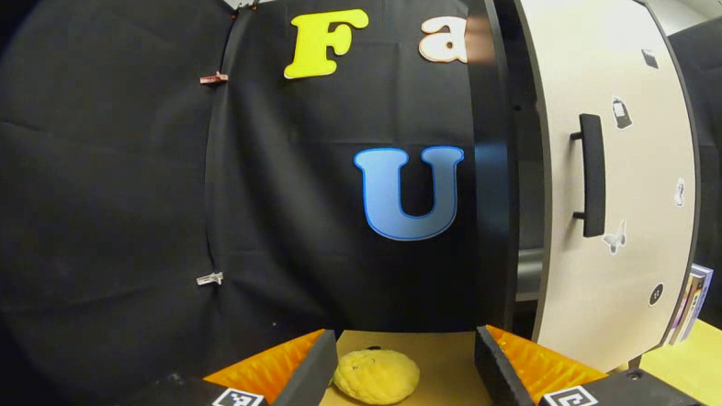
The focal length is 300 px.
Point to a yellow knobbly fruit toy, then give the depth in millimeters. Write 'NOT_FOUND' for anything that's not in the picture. (376,375), 474 mm
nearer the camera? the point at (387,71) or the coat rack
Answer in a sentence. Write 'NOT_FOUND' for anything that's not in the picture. NOT_FOUND
